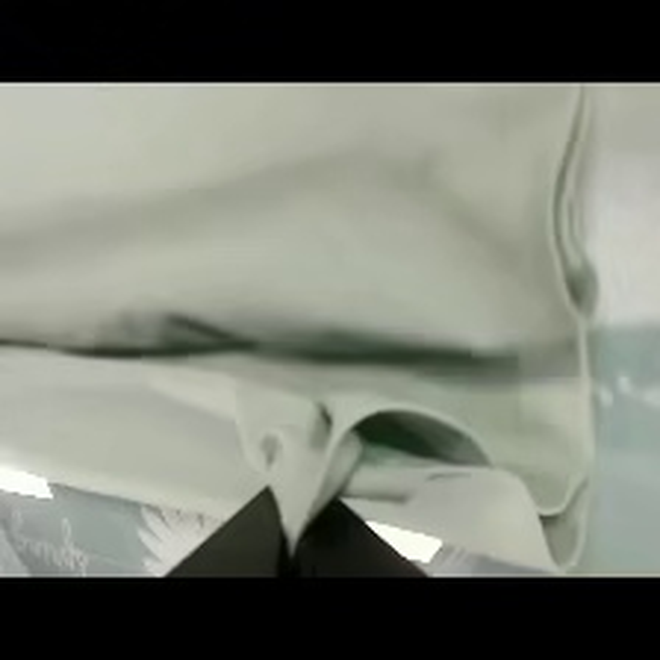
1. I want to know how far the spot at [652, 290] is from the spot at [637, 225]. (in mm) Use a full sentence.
Measured point to point, the spot at [652, 290] and the spot at [637, 225] are 18 mm apart.
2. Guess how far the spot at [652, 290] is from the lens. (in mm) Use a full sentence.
Looking through the camera, the spot at [652, 290] is about 183 mm away.
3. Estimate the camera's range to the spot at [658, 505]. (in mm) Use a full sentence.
The z-distance from the camera to the spot at [658, 505] is 205 mm.
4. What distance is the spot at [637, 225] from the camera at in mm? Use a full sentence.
The camera's distance to the spot at [637, 225] comes out to 179 mm.
